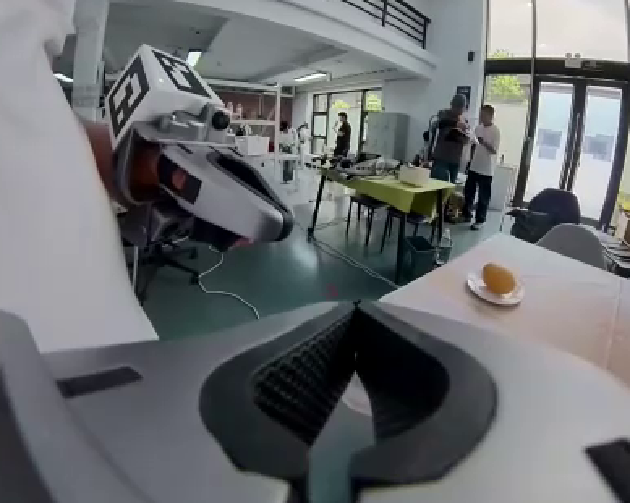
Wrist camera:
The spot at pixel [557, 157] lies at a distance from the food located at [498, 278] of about four hundred thirty-three centimetres.
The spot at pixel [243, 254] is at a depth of two hundred twenty-nine centimetres.
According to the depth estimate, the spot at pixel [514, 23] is two hundred thirteen centimetres from the camera.
